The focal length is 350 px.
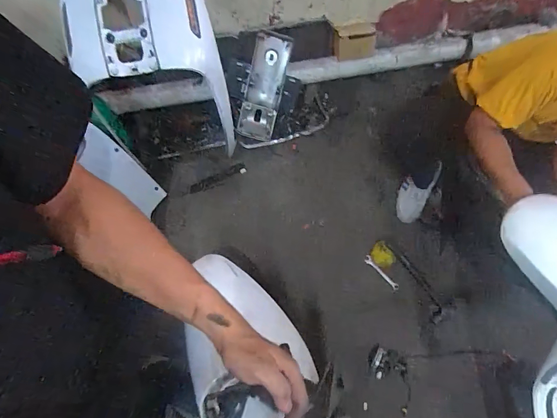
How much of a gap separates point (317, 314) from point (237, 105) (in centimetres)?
88.9

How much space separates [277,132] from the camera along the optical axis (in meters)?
1.426

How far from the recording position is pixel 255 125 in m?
1.425

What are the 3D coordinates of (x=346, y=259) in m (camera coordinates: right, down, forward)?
(0.266, 0.199, 1.346)

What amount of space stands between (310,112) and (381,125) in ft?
0.969

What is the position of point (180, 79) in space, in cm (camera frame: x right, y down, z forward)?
(-37.1, -49.0, 138.4)

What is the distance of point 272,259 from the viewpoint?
142.1 centimetres

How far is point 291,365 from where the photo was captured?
386 millimetres

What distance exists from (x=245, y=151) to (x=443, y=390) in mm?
1146

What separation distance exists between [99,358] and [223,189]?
79.6cm

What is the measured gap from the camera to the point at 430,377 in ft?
3.891

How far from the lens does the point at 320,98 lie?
1.424m

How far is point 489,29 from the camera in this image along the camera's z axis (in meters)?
1.399

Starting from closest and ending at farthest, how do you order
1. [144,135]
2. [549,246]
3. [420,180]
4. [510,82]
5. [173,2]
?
1. [549,246]
2. [510,82]
3. [173,2]
4. [420,180]
5. [144,135]

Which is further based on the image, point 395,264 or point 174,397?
point 395,264

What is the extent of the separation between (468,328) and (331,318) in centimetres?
48.5

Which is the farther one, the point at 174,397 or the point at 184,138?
the point at 184,138

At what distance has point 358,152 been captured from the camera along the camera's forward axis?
140.4cm

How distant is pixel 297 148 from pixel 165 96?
0.548 metres

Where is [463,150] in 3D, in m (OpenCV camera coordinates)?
(0.627, -0.198, 1.162)

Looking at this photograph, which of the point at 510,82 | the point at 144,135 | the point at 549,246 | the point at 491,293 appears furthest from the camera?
the point at 144,135

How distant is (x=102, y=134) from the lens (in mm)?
1182

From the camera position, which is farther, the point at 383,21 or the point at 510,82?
the point at 383,21
